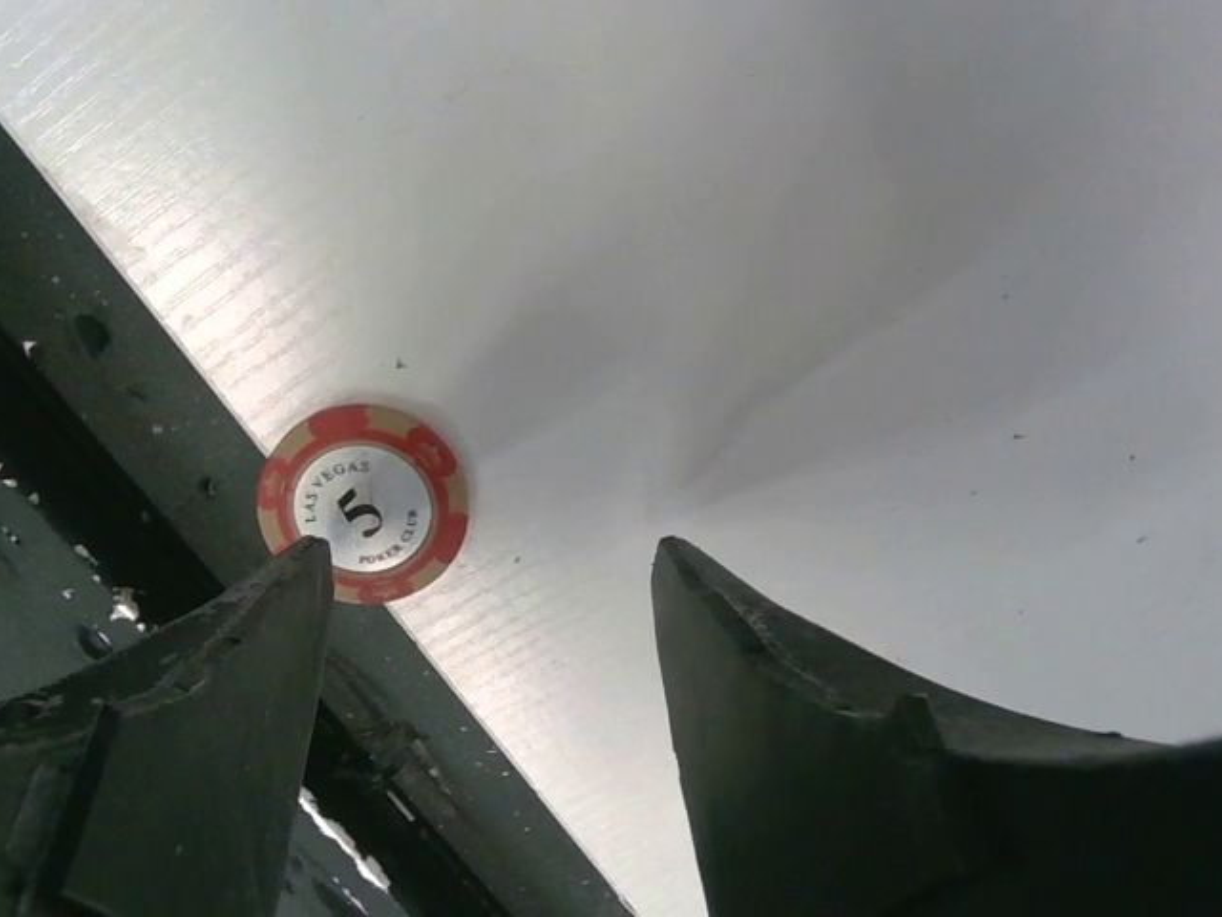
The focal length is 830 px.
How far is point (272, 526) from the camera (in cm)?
15.7
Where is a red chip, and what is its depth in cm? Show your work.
Position in the image: (361, 482)
Edge pixels: (282, 438), (451, 563)
Apparent span = √((451 − 282)² + (563 − 438)²) = 210 px
Actual span ≈ 4.0 cm
Distance from the camera = focal length × actual span ÷ apparent span = 830 × 4.0 ÷ 210 = 15.8 cm
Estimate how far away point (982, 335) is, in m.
0.150
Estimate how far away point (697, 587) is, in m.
0.118
